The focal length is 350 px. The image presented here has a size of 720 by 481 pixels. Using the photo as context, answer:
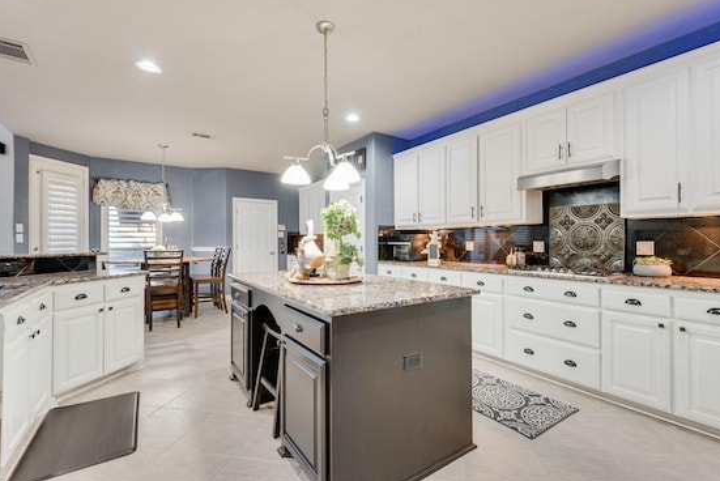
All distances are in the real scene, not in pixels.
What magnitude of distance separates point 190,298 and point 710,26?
6.48 meters

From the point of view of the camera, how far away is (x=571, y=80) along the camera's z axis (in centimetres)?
317

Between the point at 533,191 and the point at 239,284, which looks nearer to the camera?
the point at 239,284

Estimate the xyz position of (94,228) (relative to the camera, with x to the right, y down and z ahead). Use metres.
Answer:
(-4.61, -0.22, 6.21)

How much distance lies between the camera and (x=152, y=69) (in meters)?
2.99

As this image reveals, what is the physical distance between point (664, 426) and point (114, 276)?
162 inches

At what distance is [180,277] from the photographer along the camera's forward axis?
16.1 ft

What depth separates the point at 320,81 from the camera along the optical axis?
10.5ft

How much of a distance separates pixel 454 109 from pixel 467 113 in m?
0.28

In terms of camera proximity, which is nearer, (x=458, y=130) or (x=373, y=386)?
(x=373, y=386)

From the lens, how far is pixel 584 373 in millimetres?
2535

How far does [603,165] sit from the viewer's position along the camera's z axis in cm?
266

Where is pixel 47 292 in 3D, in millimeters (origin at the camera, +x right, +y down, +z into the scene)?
(-2122, 352, 2435)

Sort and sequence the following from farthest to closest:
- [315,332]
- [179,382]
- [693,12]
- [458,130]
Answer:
[458,130] → [179,382] → [693,12] → [315,332]

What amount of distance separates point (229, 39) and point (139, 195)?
202 inches

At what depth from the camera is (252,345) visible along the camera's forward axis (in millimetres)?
2563

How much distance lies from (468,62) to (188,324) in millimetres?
4710

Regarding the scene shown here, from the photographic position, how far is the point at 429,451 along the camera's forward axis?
1.75m

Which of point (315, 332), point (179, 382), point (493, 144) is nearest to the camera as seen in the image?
point (315, 332)

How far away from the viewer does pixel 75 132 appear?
15.7 feet

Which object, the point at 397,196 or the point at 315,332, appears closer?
the point at 315,332

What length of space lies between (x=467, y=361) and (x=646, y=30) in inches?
105

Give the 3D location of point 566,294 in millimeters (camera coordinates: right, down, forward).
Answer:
(1613, 423, 2632)
